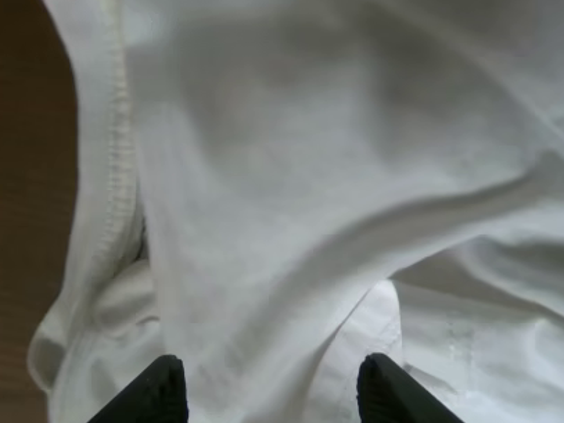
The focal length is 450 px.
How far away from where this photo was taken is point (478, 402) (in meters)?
0.143

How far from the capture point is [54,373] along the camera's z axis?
0.198 meters

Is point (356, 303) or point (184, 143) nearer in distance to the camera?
point (184, 143)

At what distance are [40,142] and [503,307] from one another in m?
0.163

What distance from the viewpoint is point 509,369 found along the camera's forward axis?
136 mm

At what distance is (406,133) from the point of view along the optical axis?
0.123 metres

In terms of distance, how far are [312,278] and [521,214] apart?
0.207 feet

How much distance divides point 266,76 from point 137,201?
0.071 meters

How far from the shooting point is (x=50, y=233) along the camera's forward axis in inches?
6.78

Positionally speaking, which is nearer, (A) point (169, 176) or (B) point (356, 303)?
(A) point (169, 176)

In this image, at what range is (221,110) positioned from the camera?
0.386 ft

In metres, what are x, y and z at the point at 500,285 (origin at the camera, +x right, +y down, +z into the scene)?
(0.066, 0.022, 0.137)

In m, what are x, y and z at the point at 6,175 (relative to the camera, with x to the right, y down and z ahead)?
(-0.103, -0.013, 0.164)

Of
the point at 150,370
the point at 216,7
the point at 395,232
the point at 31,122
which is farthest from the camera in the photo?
the point at 31,122

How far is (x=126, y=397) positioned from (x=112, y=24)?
11.2cm

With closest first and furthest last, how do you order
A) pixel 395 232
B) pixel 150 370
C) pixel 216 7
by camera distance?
1. pixel 150 370
2. pixel 216 7
3. pixel 395 232

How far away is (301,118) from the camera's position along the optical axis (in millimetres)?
119

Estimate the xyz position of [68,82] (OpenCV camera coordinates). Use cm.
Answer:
(-7.1, -4.3, 14.8)

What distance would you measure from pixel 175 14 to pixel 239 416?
135 mm

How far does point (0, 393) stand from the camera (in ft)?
0.690

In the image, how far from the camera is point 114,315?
15.0 cm

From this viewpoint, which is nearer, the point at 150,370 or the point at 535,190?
the point at 150,370

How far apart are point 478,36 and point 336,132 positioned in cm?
4.2
